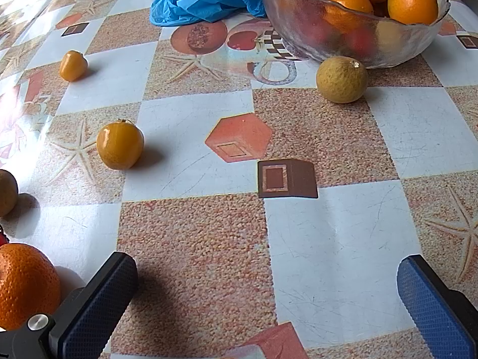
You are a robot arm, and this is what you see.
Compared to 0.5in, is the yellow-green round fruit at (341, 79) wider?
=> Yep
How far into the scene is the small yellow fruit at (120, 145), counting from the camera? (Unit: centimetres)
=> Somewhere near 13.1cm.
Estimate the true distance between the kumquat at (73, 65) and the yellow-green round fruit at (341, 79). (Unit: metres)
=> Best guess: 0.177m.
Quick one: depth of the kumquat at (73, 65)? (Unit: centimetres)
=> Approximately 18.0cm.
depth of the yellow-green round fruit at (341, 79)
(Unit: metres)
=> 0.153m or so.
